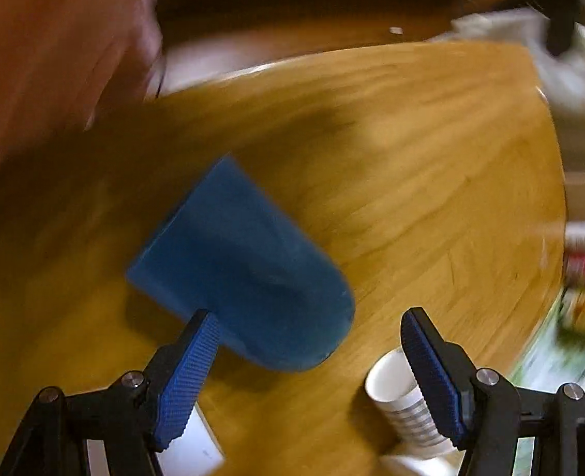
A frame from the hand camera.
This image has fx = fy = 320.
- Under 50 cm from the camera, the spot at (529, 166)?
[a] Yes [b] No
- [a]
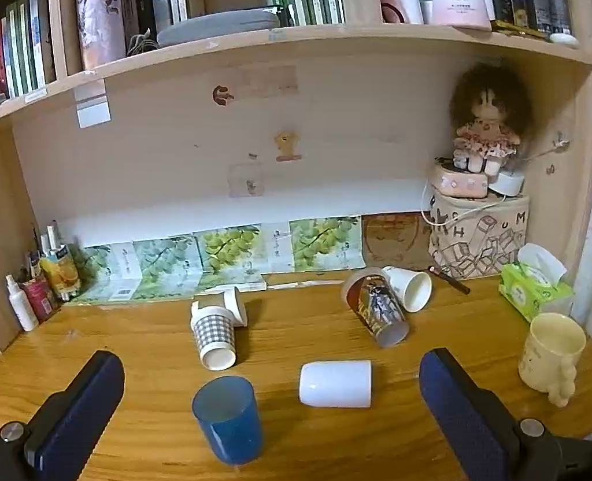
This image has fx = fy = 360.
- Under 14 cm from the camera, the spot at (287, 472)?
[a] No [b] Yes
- [a]
